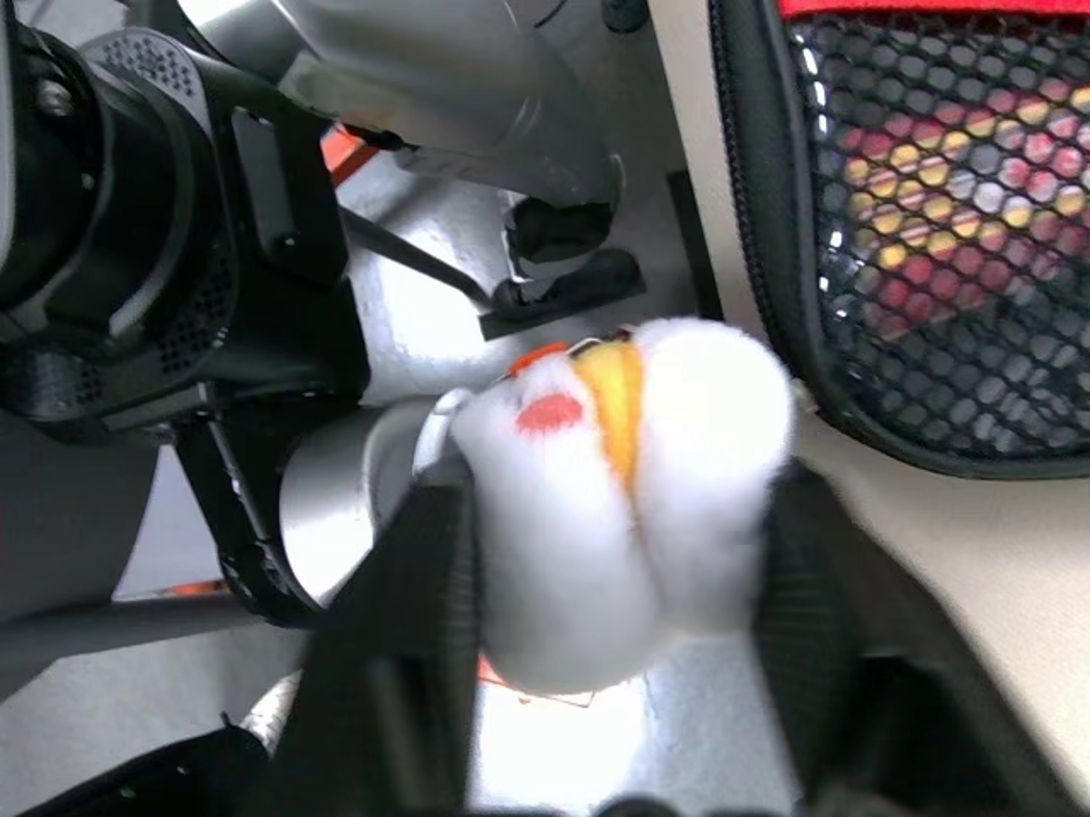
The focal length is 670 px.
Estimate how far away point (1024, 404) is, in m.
0.105
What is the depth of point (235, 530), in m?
0.255
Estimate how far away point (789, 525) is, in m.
0.075
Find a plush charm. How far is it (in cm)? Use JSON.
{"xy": [625, 458], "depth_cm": 8.0}
